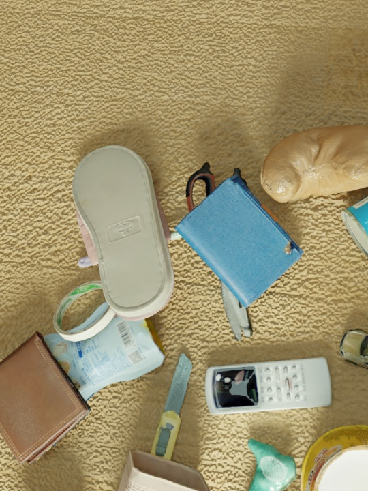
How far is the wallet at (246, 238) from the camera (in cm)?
75.9
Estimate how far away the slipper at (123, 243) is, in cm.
78.0
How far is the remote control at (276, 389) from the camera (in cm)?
74.2
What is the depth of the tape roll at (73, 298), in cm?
77.6
